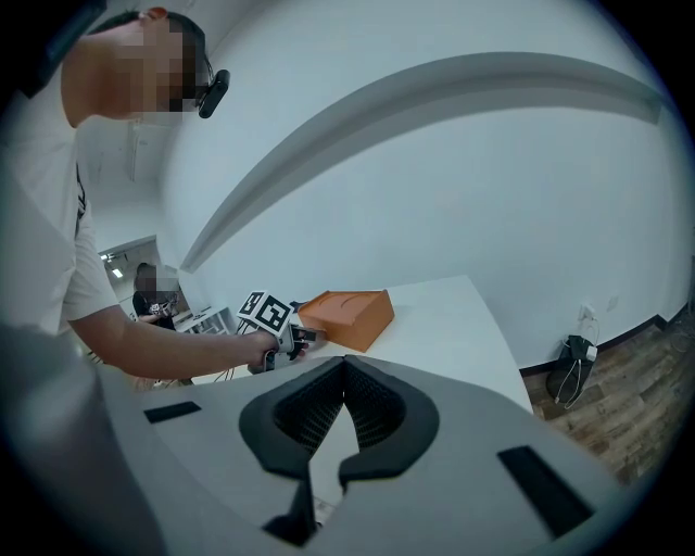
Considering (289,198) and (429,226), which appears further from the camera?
(289,198)

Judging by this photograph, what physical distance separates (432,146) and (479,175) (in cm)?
20.4

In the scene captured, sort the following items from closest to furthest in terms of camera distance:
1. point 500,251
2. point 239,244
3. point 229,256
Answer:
point 500,251 < point 239,244 < point 229,256

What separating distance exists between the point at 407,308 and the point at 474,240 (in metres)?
0.405

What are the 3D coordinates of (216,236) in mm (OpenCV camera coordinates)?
(-1207, -360, 1291)

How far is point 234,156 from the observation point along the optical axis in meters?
0.698

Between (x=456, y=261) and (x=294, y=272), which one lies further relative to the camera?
(x=294, y=272)

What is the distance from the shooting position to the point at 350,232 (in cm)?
75.4

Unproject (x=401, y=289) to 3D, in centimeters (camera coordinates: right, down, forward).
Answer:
(19.8, 5.3, 57.4)

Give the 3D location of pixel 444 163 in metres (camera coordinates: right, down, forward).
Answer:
(0.367, -0.415, 0.493)

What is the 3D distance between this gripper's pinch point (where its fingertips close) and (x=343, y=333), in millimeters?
268

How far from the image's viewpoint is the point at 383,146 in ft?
1.838

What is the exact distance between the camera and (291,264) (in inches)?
38.61

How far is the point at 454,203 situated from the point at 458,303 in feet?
1.289

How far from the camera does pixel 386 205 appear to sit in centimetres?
64.4

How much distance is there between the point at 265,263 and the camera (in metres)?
1.089

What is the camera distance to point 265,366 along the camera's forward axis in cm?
27.2

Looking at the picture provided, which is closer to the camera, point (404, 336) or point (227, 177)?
point (404, 336)

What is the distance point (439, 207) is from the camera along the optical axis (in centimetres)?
55.9

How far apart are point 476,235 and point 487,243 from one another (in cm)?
5.6

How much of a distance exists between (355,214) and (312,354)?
58.5 centimetres

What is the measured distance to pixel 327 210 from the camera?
76.2cm

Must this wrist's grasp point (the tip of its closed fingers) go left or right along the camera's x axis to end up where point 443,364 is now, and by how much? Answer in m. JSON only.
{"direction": "right", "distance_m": 0.173}

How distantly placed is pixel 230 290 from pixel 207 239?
22.20 inches

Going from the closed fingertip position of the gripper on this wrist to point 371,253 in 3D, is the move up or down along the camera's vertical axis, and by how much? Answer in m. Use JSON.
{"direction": "up", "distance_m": 0.150}

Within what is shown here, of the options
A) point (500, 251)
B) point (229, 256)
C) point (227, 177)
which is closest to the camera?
point (500, 251)

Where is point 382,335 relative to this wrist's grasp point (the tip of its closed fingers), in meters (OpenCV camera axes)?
(0.093, 0.089, 0.263)
